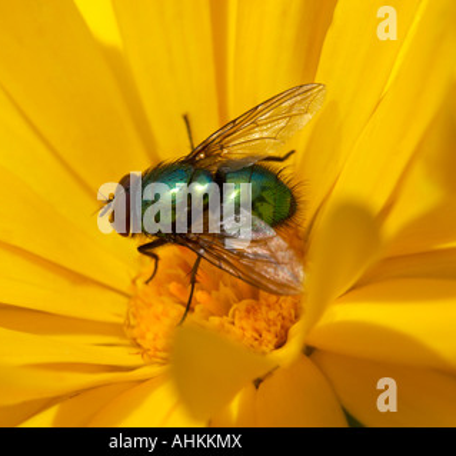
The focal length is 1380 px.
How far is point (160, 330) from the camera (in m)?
0.07
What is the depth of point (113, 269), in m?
0.07
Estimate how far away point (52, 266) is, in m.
0.07
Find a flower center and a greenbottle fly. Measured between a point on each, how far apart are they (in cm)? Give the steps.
Flower center: pixel (205, 308), depth: about 6.9 cm
Greenbottle fly: pixel (238, 167), depth: about 6.6 cm
Gap in the image plane: about 0.7 cm
Depth gap = 6.9 - 6.6 = 0.3 cm
Total distance = sqrt(gap in the image plane^2 + depth gap^2) = sqrt(0.7^2 + 0.3^2) = 0.8 cm
